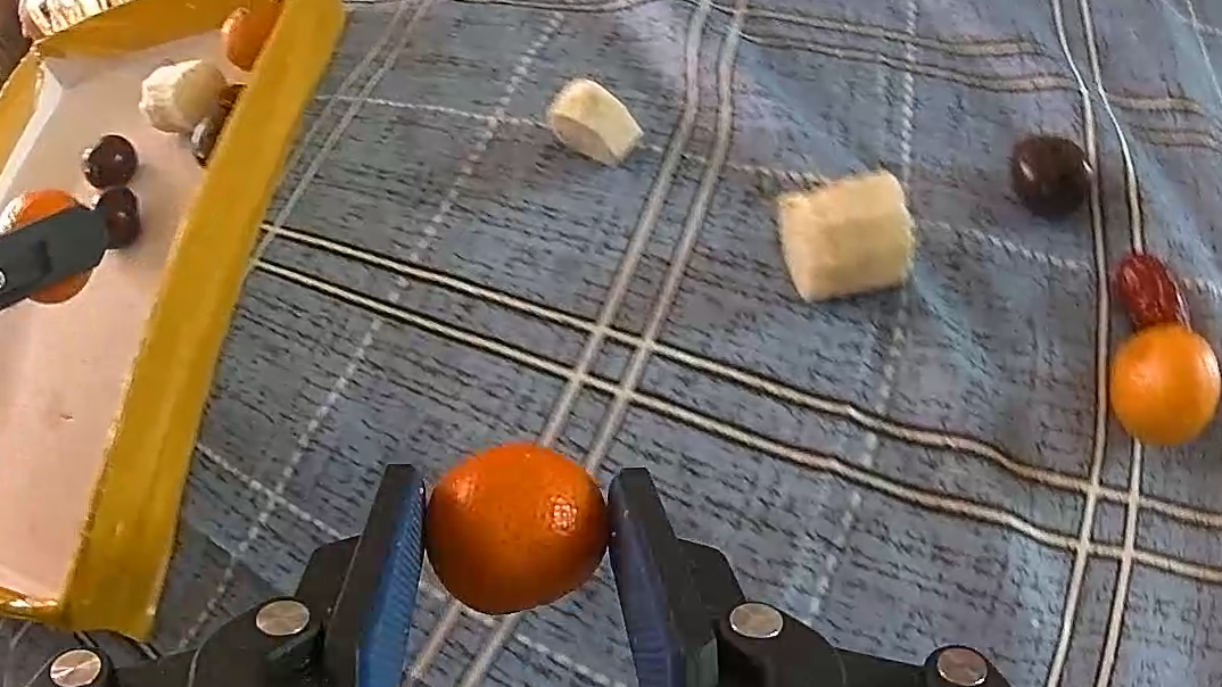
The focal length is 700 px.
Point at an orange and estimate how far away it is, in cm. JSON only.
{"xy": [517, 522], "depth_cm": 11.2}
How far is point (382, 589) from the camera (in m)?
0.088
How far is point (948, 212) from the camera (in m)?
0.185
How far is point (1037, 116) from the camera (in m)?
0.187
